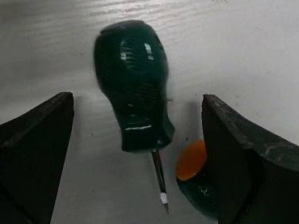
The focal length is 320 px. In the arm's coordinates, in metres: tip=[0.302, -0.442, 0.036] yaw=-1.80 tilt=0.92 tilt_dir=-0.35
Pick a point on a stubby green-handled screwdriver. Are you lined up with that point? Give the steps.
Stubby green-handled screwdriver: pixel (133, 80)
Going straight down, the gripper lands at: (136, 101)
Offset right in the picture ≈ -0.001 m
Offset up in the picture ≈ 0.010 m
Picture right, in the arm's axes = (cos(yaw), sin(yaw)) = (cos(-1.80), sin(-1.80)) = (-0.227, -0.974)
Picture up, in the arm's axes = (-sin(yaw), cos(yaw)) = (0.974, -0.227)
Move = offset right × picture right + offset up × picture up = -0.001 × (-0.227, -0.974) + 0.010 × (0.974, -0.227) = (0.010, -0.001) m
Goal = tip + move = (0.302, -0.442) + (0.010, -0.001) = (0.312, -0.443) m
Length of the move = √(0.010² + (-0.001)²) = 0.010 m
Lined up (within 0.02 m)? 0.010 < 0.02, so yes
